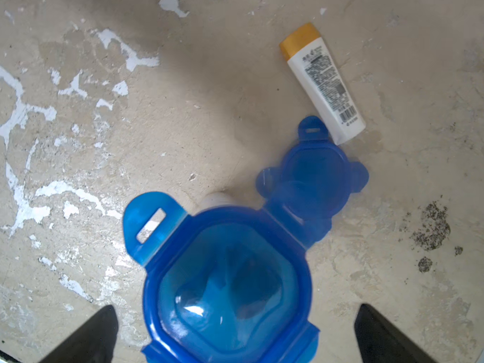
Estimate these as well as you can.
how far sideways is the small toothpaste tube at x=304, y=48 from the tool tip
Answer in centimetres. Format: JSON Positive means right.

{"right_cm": 6.8}

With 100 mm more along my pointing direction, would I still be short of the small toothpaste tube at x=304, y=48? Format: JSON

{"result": true}

